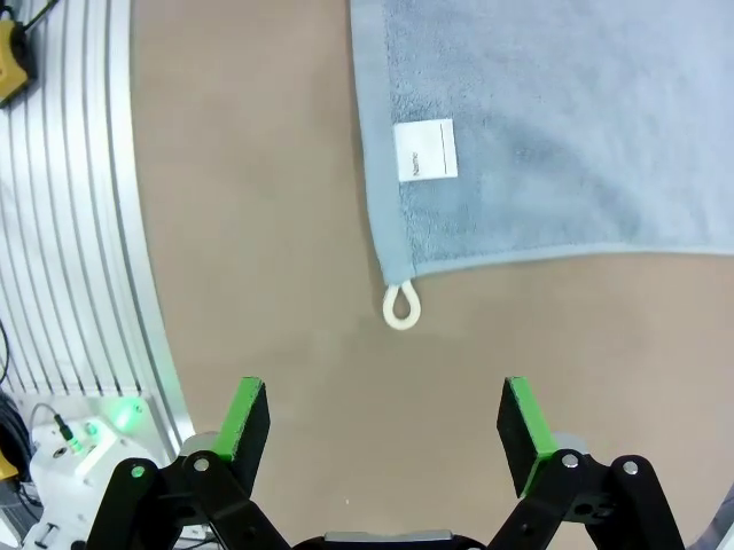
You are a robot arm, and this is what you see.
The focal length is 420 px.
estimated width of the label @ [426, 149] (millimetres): 34
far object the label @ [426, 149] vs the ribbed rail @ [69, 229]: ribbed rail
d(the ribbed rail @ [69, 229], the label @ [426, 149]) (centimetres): 37.6
